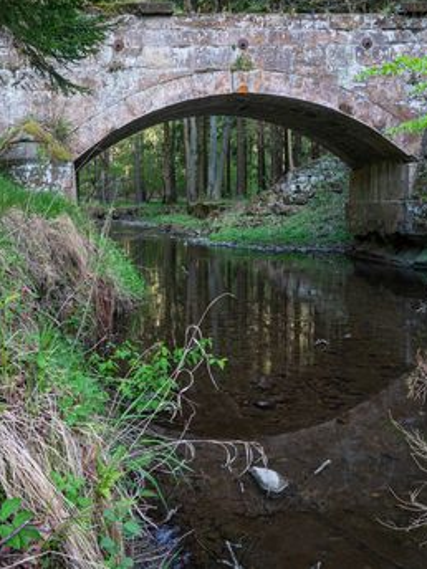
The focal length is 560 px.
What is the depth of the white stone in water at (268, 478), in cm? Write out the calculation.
Opposite edges: (250, 468), (284, 490)
Physical size ≈ 17.2 cm
Size in pixels = √((284 - 250)² + (490 - 468)²) = 40 px
Distance = focal length · physical size / size in pixels = 560 · 17.2 / 40 = 240.8 cm
